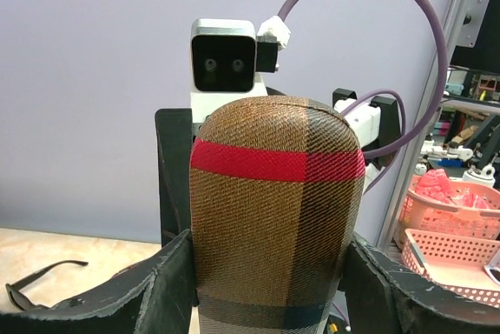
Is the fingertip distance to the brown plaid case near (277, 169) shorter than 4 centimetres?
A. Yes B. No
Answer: B. No
